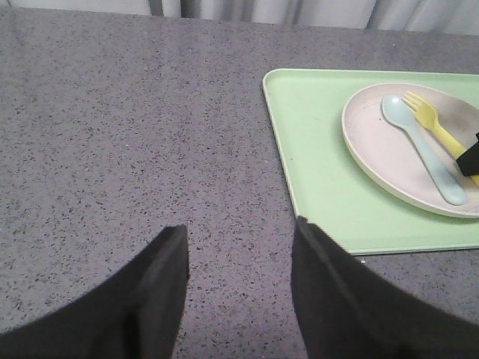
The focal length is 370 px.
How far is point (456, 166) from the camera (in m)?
0.41
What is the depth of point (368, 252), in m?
0.33
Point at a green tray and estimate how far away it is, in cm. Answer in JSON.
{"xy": [331, 192], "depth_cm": 36.9}
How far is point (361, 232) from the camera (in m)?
0.34
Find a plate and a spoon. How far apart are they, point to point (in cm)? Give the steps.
Plate: pixel (382, 149), depth ~ 41.7 cm
Spoon: pixel (397, 112), depth ~ 45.0 cm
Gap across the image ~ 5.5 cm
Depth gap = 45.0 - 41.7 = 3.3 cm
Distance = sqrt(gap across the image**2 + depth gap**2) = sqrt(5.5**2 + 3.3**2) = 6.4 cm
